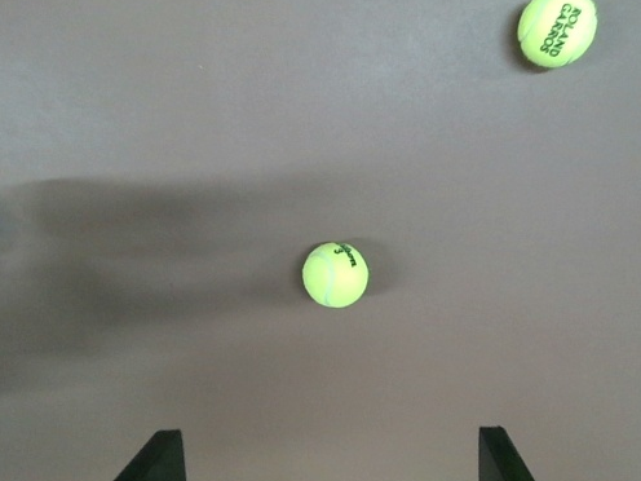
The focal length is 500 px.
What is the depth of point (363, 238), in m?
0.553
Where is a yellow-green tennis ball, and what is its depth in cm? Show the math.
Position in the image: (558, 22)
Edge pixels: (518, 26), (596, 26)
Apparent span = 596 − 518 = 78 px
Physical span ≈ 6.6 cm
Distance = focal length × physical span ÷ apparent span = 500 × 6.6 ÷ 78 = 42.3 cm
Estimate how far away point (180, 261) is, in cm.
55.5
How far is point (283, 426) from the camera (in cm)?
61.8
